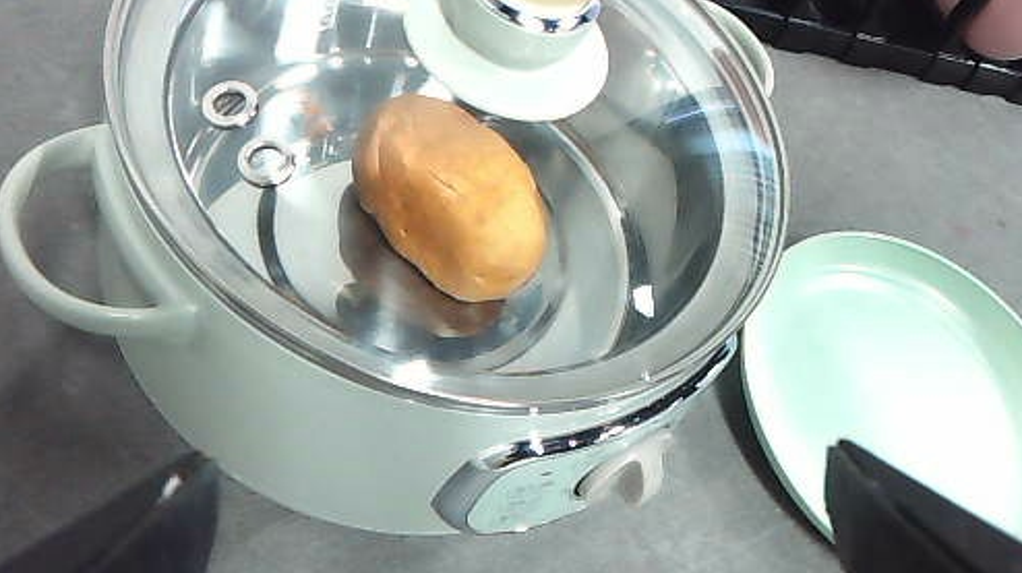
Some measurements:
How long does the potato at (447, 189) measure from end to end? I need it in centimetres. Roughly 8.9 centimetres.
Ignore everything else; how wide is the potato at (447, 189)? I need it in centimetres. 6.2 centimetres, roughly.
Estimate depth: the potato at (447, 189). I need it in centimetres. 35.9 centimetres from the camera.
